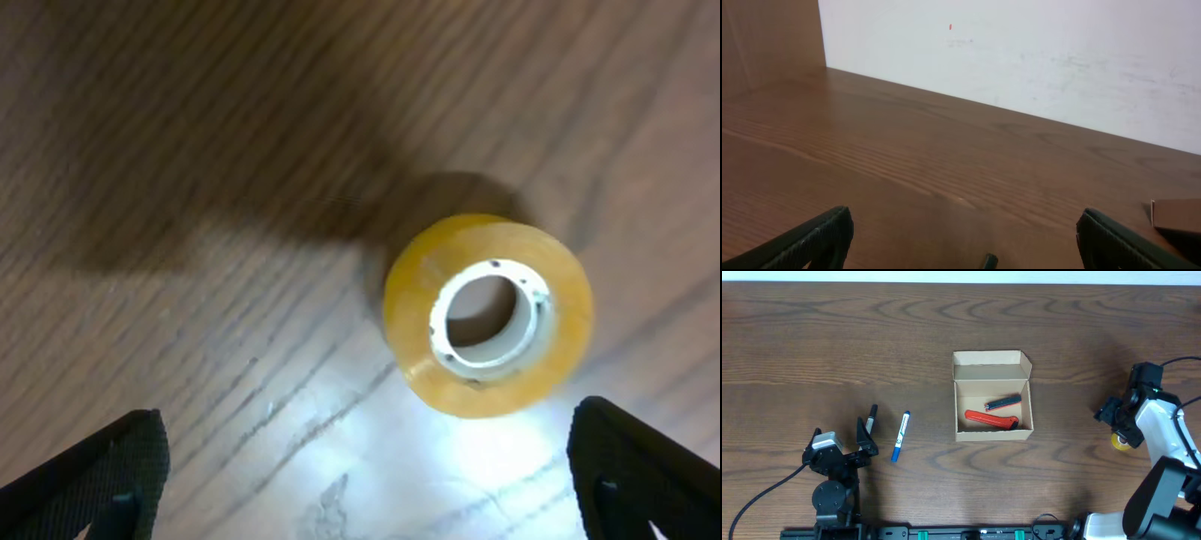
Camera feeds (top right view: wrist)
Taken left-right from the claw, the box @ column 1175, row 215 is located 27.7cm right.
